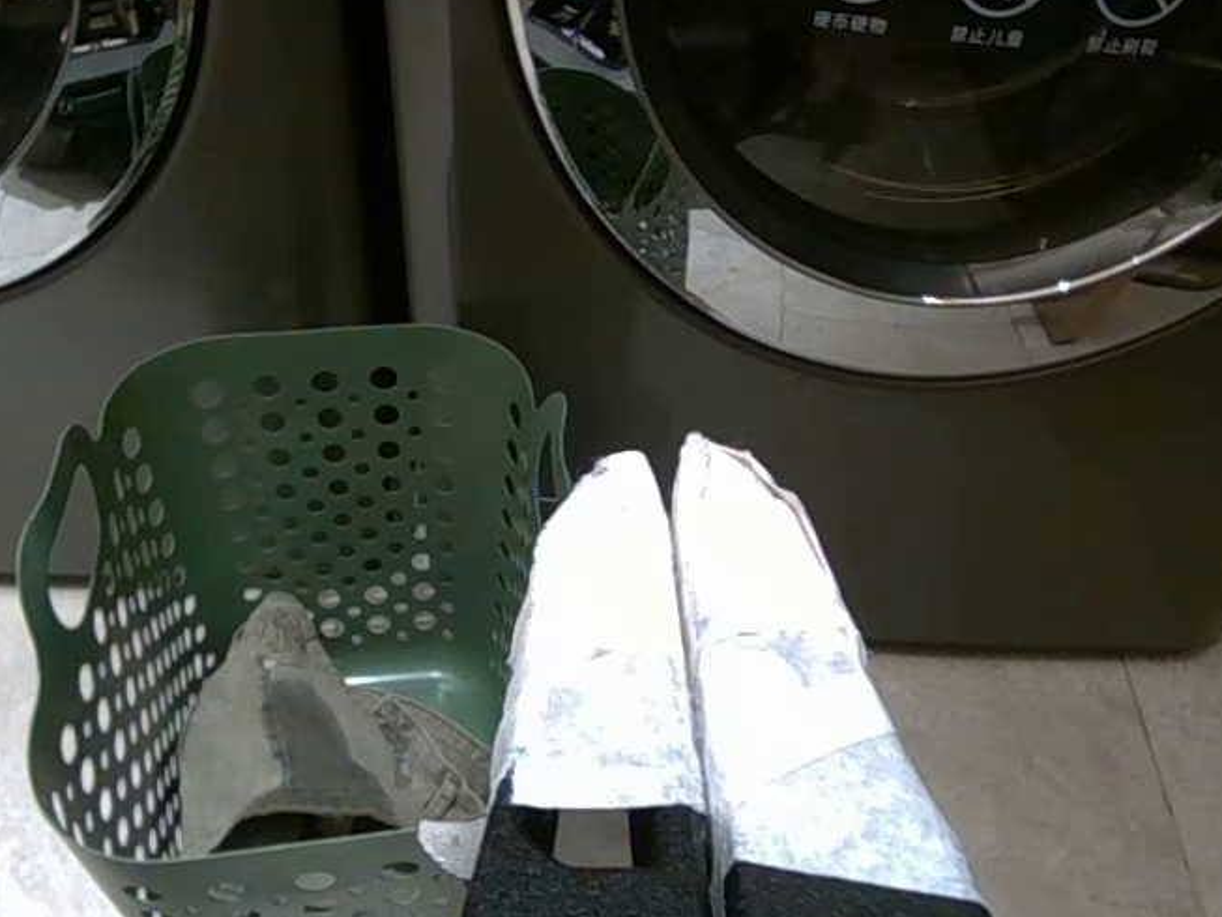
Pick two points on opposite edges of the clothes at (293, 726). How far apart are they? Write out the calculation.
Actual span ≈ 18.4 cm
Opposite edges: (186, 724), (465, 731)
Apparent span = √((465 - 186)² + (731 - 724)²) = 279 px
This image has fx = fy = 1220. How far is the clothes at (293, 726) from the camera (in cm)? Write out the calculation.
Distance = focal length · actual span / apparent span = 1220 · 18.4 / 279 = 80.5 cm
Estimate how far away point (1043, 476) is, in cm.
86.8
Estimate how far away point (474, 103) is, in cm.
72.7
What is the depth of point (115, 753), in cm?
68.1
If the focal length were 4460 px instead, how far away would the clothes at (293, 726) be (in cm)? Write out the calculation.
Distance = focal length · actual span / apparent span = 4460 · 18.4 / 279 = 294.1 cm
